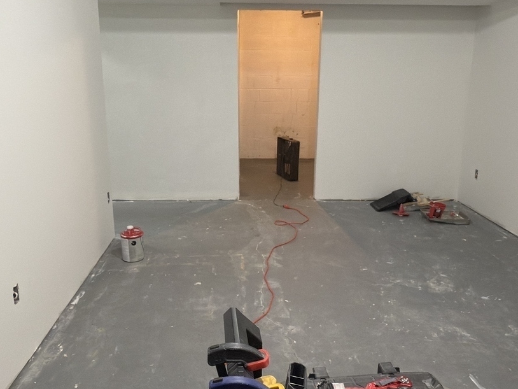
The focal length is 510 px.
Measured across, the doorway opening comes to 75 cm.
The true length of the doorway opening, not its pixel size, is 180 cm.
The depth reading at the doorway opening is 502 cm.
